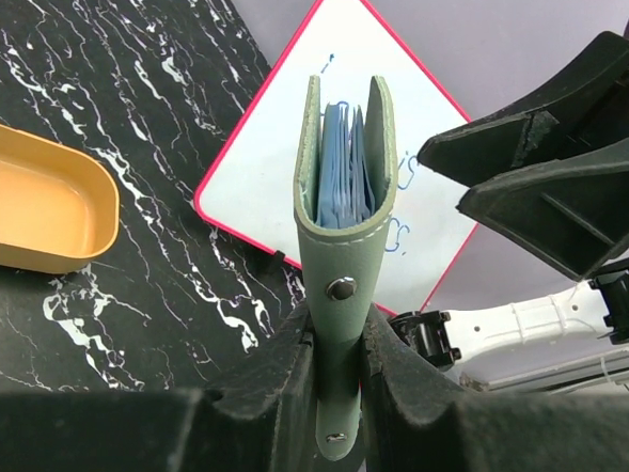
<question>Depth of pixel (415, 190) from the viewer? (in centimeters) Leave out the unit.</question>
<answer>63.8</answer>
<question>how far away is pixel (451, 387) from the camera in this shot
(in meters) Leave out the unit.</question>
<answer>0.076</answer>
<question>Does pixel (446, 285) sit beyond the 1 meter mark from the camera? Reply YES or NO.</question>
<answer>NO</answer>
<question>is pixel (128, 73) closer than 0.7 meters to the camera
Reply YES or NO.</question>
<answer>YES</answer>
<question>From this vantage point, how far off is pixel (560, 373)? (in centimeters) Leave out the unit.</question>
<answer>76.5</answer>
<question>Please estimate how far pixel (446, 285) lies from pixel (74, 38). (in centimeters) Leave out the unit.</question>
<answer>66.6</answer>
